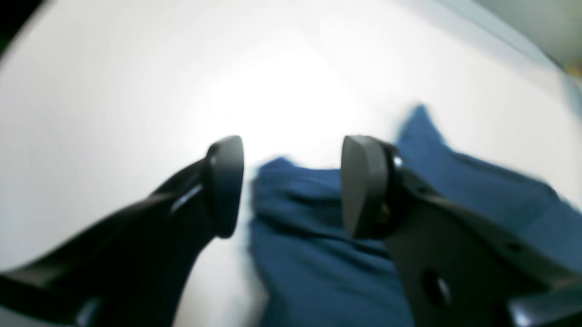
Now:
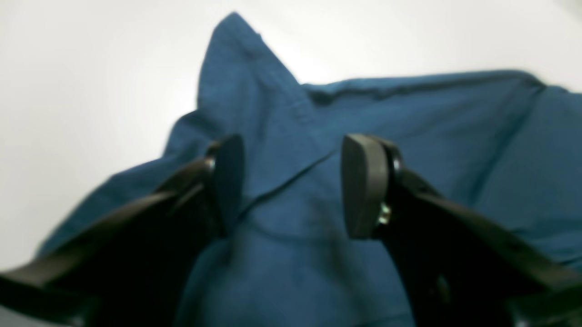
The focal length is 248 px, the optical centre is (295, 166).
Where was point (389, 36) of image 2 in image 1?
[395, 75]
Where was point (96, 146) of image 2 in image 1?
[216, 99]
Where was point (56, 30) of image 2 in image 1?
[198, 25]
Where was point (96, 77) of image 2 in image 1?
[220, 59]
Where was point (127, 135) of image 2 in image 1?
[235, 97]
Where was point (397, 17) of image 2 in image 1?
[401, 64]
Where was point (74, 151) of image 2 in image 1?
[204, 99]
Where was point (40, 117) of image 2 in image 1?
[185, 75]
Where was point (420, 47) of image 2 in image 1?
[413, 85]
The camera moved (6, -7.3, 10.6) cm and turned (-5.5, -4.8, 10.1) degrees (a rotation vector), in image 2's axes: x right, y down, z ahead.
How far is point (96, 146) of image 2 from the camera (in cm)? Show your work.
Same point in image 1: (216, 99)
Lens distortion: small
With the camera's turn undone = (216, 99) rotated by (5.5, 4.8, -10.1) degrees = (224, 88)
Shift in x = 224 - 96 = 128 px
Pixels from centre = 224 - 295 = -71 px
Depth = (focal length * move right - pixels from centre * move ahead) / shift = (248 * 6 - (-71) * 10.6) / 128 = (1488 - (-752.6)) / 128 = 2240.6 / 128 = 17.5 cm
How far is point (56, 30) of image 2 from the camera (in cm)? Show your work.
Same point in image 1: (198, 25)
Lens distortion: too large to triangulate
Depth by eye: about 18.6 cm
